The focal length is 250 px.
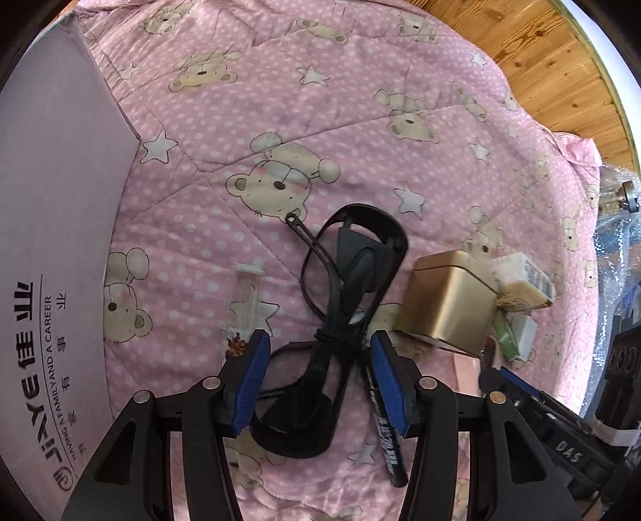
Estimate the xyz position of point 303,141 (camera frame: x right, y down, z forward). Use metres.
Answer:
(-0.011, -0.085, 0.146)

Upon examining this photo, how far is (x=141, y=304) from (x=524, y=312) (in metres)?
0.31

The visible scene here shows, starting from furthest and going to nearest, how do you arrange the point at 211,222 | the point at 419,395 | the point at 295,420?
the point at 211,222
the point at 295,420
the point at 419,395

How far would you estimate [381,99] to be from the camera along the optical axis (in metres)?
0.16

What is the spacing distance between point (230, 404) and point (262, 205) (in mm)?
107

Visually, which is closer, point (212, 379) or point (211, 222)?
point (212, 379)

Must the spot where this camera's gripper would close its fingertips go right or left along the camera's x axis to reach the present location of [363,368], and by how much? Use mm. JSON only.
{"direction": "right", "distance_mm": 26}

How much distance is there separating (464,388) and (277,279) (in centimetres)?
17.1

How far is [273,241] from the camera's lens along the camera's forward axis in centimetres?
13.7

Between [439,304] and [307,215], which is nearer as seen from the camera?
[439,304]

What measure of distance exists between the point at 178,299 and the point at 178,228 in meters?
0.04

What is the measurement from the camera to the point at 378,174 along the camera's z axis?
15.6 cm

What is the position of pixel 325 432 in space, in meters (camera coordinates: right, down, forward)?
(0.003, 0.085, 0.110)

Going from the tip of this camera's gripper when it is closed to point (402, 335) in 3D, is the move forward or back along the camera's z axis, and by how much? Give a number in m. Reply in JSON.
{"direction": "forward", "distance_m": 0.020}

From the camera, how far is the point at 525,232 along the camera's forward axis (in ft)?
0.66

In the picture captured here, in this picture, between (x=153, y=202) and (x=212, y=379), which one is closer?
(x=212, y=379)

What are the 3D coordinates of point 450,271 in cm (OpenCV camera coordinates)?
(7.0, 0.0, 11.8)

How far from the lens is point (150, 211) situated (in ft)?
0.39

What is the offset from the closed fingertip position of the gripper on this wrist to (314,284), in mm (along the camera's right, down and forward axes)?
(-3, -27, 10)

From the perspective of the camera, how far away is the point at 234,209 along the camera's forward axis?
0.13 meters

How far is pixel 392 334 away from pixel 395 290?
28 millimetres

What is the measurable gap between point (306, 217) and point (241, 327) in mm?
73

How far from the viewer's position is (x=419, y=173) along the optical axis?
0.17 meters

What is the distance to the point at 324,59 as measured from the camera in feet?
0.50

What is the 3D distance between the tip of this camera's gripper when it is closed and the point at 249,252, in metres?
0.06

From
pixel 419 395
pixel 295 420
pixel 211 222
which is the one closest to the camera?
pixel 419 395

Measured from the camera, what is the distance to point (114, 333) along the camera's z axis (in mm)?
107
